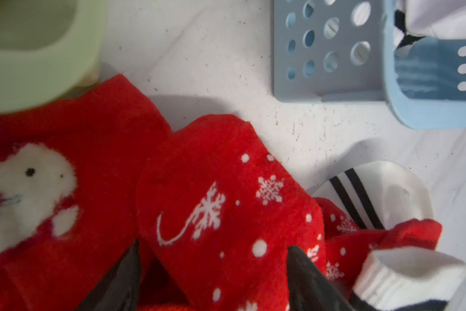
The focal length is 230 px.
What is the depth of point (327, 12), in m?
0.111
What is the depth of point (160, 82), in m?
0.135
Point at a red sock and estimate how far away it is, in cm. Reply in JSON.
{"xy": [213, 204], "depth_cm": 10.4}
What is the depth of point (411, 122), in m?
0.087
